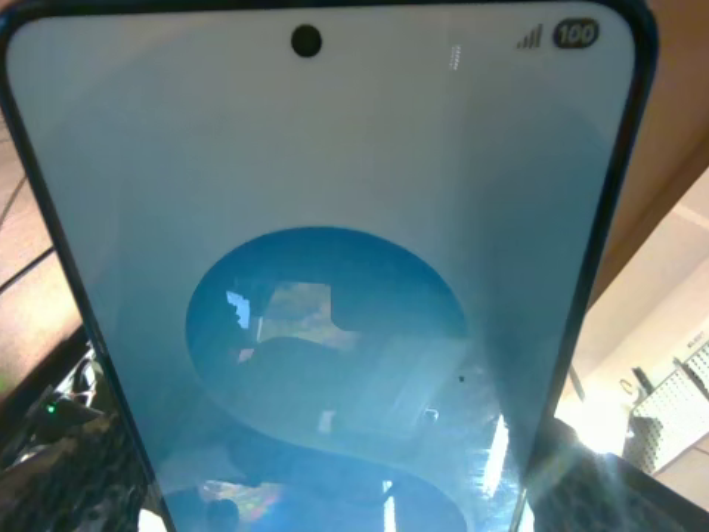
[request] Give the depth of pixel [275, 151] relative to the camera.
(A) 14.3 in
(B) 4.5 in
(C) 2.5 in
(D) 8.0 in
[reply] C
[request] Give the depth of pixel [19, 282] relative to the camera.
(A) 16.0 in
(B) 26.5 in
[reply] A
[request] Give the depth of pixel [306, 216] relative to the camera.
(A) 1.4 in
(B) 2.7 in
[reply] B
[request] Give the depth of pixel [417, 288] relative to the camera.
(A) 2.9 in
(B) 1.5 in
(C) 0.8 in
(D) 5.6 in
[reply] A
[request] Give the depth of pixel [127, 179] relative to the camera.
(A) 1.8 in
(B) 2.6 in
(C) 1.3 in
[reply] B
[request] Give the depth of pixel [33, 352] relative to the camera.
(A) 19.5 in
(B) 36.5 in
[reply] A
